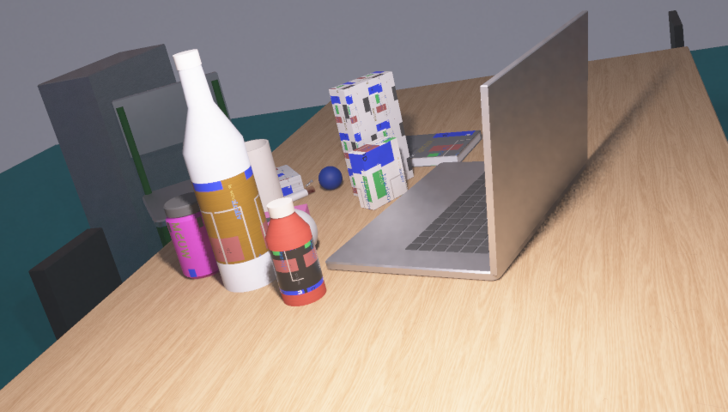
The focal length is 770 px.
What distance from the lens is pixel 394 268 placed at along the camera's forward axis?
92.2 centimetres

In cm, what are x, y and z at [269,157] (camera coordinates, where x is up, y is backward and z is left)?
(7.5, -119.3, 14.6)

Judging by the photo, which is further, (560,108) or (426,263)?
(560,108)

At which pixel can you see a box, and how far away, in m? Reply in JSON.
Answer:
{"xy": [378, 172], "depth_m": 1.137}

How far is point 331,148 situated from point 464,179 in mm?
427

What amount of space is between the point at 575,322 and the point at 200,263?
0.51 metres

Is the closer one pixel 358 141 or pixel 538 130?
pixel 538 130

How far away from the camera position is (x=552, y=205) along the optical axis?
3.271ft

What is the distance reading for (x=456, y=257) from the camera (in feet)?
2.98

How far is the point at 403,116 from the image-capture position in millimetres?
1613

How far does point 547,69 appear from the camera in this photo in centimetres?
91.2

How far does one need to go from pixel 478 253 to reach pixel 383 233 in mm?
161

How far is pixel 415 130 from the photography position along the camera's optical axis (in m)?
1.49

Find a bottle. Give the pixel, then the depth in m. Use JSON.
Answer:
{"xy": [223, 184], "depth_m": 0.925}

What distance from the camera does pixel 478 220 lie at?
0.99 meters

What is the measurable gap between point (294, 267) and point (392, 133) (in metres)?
0.39

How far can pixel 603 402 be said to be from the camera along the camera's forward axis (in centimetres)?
62.6

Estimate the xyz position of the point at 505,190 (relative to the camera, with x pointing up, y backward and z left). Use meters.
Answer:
(0.016, -0.839, -0.154)

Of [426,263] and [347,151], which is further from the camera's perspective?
[347,151]
